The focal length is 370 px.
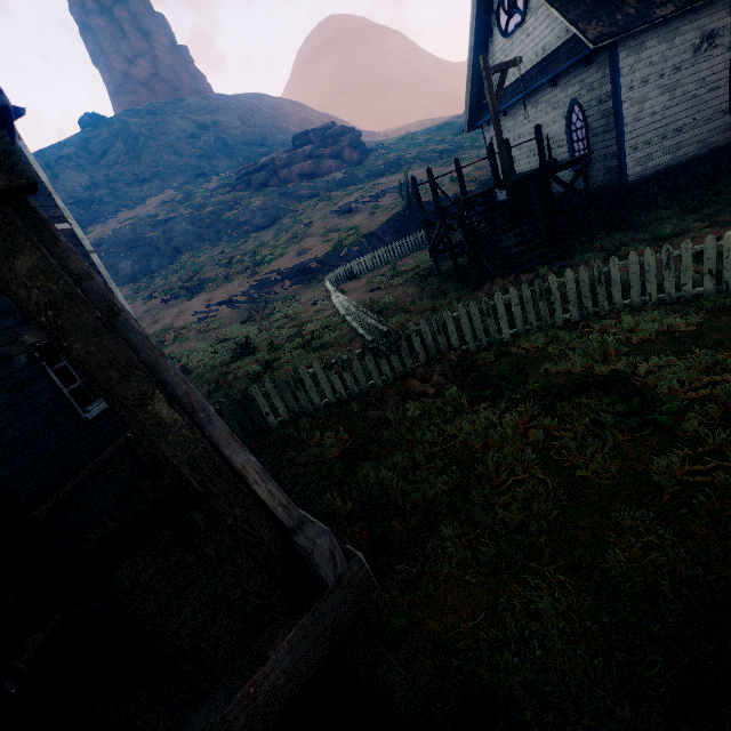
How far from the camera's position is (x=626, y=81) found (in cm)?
1088

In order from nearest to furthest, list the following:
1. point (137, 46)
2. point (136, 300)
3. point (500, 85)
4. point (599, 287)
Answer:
point (599, 287), point (500, 85), point (136, 300), point (137, 46)

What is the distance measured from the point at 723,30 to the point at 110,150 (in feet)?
235

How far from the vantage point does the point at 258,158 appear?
57.3 meters

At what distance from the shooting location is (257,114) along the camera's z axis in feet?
215

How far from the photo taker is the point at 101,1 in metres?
63.9

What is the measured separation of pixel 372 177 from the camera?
42812 mm

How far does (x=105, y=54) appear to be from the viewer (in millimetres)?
65562

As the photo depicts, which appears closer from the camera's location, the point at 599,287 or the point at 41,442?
the point at 41,442

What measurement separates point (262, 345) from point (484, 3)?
16.7 meters

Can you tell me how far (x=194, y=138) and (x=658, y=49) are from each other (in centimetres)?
6696

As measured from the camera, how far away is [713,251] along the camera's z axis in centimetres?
575

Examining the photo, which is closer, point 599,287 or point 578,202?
point 599,287

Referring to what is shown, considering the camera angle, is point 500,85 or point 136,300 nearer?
point 500,85

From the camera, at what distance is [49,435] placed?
6035 millimetres

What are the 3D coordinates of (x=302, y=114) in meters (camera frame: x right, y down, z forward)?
(-12.85, -50.80, 74.06)

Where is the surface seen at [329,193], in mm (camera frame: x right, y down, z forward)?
(-3830, -18298, 38906)

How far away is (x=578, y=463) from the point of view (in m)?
3.94

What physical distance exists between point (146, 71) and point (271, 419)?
289ft

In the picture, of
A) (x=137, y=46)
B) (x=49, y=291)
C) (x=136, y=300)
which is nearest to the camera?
(x=49, y=291)

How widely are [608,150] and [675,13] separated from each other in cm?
329

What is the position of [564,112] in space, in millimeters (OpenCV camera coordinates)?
(7277, -9236, 13344)

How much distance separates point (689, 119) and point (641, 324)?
10564 millimetres
